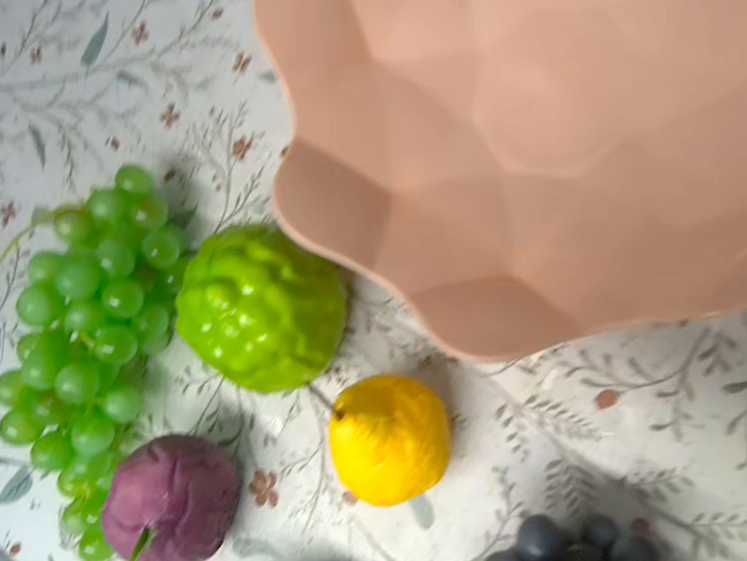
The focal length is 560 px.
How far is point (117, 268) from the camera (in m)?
0.277
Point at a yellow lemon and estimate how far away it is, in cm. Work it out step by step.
Location: (386, 424)
Endpoints: (329, 440), (449, 440)
Apparent span = 449 − 329 = 120 px
Physical span ≈ 5.1 cm
Depth = focal length × physical span ÷ apparent span = 560 × 5.1 ÷ 120 = 23.8 cm
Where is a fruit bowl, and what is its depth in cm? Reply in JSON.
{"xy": [592, 38], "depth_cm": 26.5}
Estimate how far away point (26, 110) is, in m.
0.376
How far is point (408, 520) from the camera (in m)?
0.267
